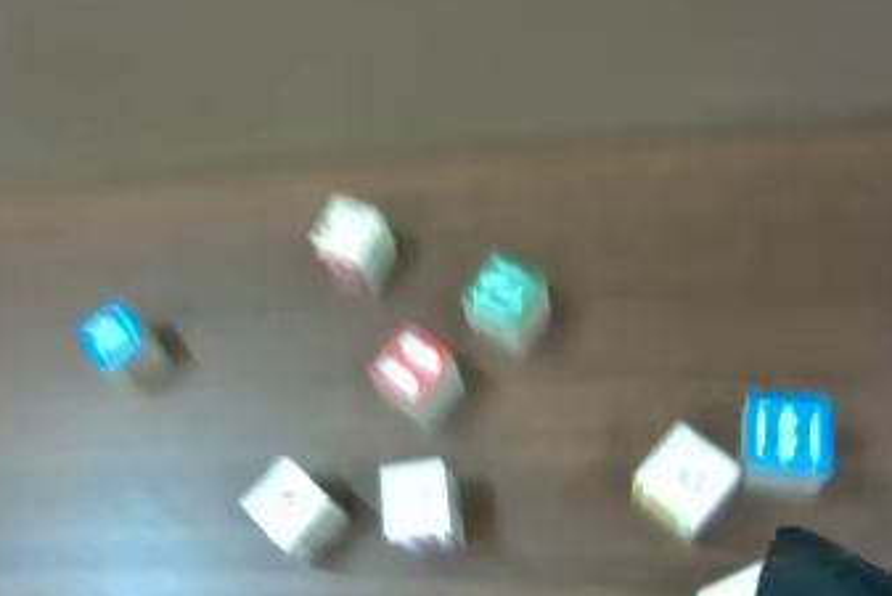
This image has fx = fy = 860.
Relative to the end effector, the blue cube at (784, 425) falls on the right.
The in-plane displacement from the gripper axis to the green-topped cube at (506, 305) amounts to 8 centimeters to the right and 12 centimeters down.
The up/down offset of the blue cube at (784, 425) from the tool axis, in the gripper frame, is 13 centimeters down.
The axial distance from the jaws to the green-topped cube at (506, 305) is 29 centimeters.
